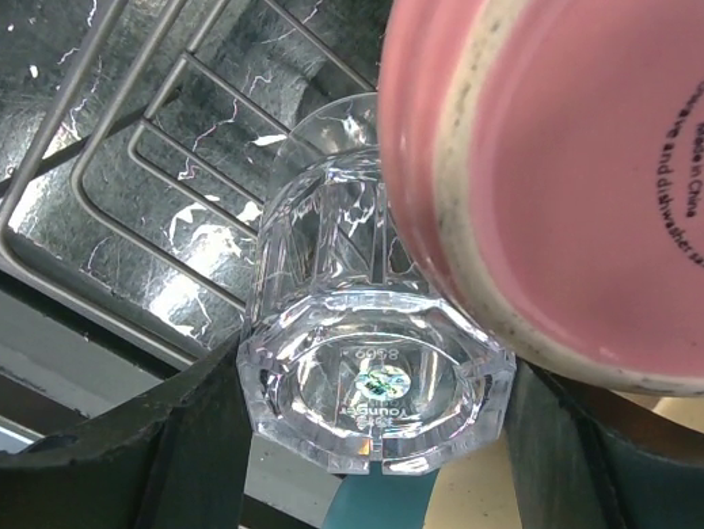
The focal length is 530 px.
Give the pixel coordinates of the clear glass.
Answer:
[375,388]

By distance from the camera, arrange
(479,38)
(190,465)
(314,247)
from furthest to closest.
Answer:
(314,247) → (190,465) → (479,38)

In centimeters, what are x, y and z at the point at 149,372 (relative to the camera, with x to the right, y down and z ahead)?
(-11.5, 6.2, 30.9)

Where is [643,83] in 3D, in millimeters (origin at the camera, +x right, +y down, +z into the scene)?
(28, -18, 50)

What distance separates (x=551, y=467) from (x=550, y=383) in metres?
0.01

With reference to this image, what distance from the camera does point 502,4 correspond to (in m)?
0.05

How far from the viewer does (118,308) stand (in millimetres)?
283

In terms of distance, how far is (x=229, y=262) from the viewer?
253mm

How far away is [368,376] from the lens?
124mm

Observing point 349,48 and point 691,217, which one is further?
point 349,48

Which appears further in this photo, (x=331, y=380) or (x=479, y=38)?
(x=331, y=380)

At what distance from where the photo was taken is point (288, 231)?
0.13 m

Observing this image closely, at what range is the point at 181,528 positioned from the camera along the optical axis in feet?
0.28

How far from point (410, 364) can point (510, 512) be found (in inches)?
2.00

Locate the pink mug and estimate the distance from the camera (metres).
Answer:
[626,144], 0.054 metres

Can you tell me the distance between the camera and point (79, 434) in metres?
0.08

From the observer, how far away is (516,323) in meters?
0.07

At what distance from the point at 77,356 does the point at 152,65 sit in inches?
7.12

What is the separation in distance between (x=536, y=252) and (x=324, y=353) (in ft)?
0.22
